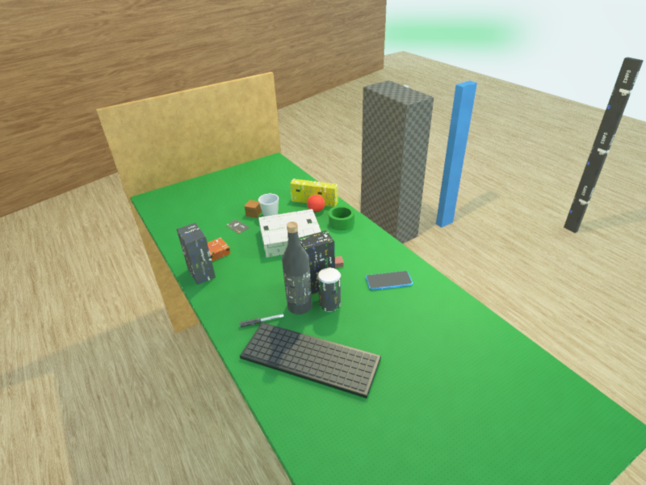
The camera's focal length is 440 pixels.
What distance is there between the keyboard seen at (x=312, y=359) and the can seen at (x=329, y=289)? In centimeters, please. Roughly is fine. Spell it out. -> Twenty-one centimetres.
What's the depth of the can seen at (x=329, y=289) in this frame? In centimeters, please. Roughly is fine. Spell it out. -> One hundred twenty-six centimetres.
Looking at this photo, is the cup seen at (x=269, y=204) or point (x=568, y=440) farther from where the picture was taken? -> The cup seen at (x=269, y=204).
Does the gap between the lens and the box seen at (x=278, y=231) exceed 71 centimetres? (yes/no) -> Yes.
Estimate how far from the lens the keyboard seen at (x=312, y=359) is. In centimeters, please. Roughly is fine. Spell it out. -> One hundred sixteen centimetres.
